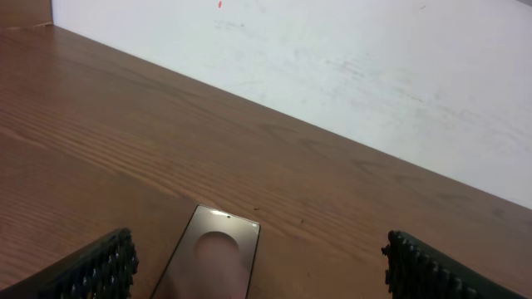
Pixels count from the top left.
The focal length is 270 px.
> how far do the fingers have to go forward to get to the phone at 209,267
111 mm
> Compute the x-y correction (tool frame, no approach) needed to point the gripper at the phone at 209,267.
Left by 55 mm, then down by 142 mm
